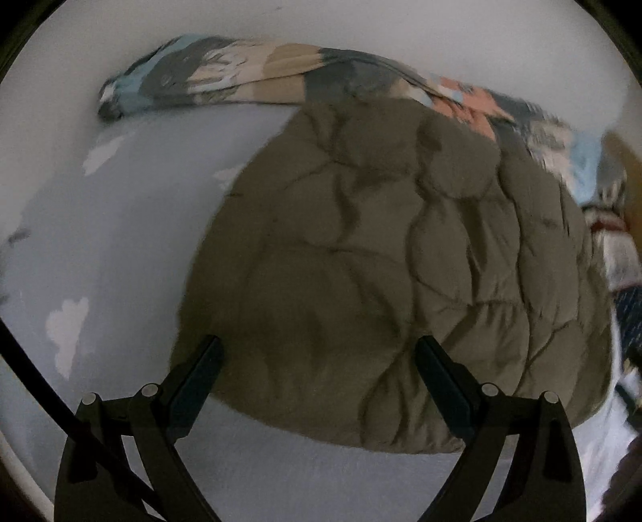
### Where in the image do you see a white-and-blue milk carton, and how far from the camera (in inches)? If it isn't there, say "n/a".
n/a

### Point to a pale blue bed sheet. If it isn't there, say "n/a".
(120,241)

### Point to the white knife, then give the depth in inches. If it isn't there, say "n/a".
n/a

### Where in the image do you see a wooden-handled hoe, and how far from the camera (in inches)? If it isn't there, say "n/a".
n/a

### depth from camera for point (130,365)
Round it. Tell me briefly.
I'd say 6 in.

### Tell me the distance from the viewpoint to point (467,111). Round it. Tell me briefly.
16 in from the camera.

